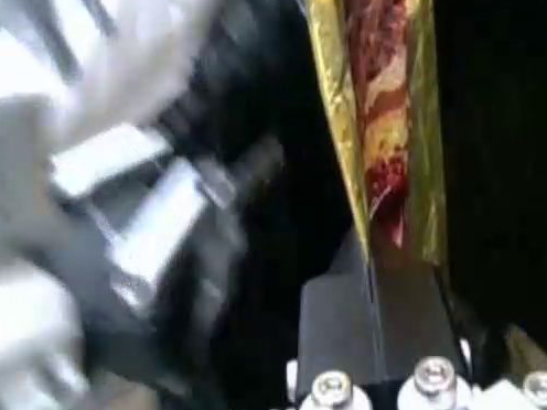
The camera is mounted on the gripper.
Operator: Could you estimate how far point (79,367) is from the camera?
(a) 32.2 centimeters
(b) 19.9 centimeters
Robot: b
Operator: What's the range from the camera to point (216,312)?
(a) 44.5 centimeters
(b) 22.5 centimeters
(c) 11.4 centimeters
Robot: b
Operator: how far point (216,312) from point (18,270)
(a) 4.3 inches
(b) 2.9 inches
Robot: b
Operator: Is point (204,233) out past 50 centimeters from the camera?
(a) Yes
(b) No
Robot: b
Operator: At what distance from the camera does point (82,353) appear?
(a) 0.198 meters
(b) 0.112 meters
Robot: a
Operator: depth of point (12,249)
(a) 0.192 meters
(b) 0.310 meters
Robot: a
